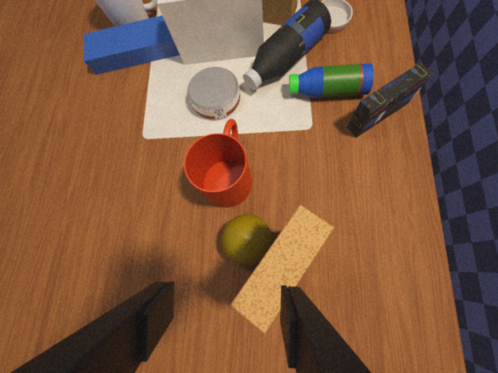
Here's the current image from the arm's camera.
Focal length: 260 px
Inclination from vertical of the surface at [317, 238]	90 deg
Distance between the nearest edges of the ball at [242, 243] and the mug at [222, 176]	1 inch
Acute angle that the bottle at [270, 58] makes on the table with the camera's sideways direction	47 deg
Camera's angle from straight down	18 deg
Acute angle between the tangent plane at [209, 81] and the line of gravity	90 deg
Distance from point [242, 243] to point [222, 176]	5 inches
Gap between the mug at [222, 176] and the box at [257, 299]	3 inches
